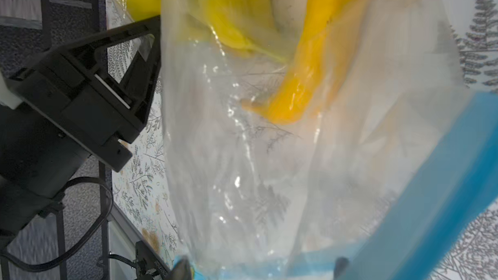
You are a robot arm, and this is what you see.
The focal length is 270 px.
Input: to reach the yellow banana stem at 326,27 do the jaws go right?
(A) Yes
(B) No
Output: (A)
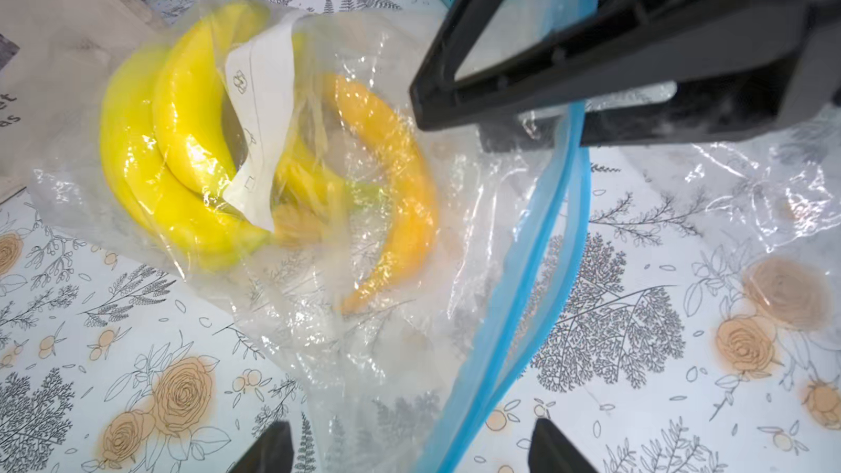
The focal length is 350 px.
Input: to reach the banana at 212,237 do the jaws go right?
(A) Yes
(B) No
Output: (B)
